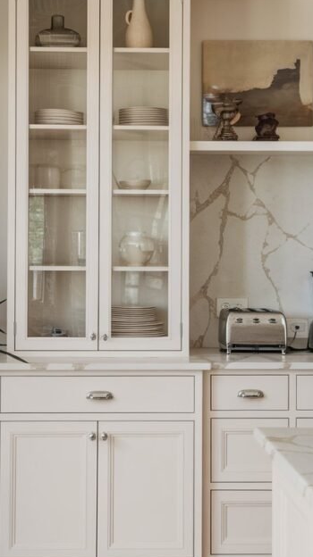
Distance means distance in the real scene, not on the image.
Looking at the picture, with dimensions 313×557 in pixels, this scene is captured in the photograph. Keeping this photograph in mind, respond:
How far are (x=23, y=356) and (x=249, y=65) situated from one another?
68.1 inches

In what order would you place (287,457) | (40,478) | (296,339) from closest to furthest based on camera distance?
(287,457) → (40,478) → (296,339)

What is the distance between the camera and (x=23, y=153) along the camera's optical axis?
10.7 feet

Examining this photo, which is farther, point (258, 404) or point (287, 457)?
point (258, 404)

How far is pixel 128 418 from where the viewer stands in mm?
3206

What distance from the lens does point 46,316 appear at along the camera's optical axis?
3.29 m

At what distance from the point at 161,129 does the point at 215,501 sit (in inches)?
61.6

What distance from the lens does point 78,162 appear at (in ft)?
10.8

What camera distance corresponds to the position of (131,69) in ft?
10.9

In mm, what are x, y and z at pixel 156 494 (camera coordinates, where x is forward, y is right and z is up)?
(3213, 2, -882)

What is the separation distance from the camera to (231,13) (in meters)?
3.76

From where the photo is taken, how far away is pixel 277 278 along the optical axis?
3.78 metres

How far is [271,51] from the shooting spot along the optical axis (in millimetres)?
3755

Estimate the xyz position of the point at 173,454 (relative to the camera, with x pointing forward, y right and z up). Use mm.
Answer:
(3220, 67, -719)

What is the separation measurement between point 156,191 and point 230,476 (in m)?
1.23

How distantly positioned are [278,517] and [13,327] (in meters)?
1.59

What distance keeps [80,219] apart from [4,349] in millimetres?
731

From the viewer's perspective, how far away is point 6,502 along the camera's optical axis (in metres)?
3.16

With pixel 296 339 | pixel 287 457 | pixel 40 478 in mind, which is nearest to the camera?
pixel 287 457

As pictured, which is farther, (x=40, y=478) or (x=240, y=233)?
(x=240, y=233)

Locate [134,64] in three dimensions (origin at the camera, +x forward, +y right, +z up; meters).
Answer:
(3.32, -0.09, 0.90)

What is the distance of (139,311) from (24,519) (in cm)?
96
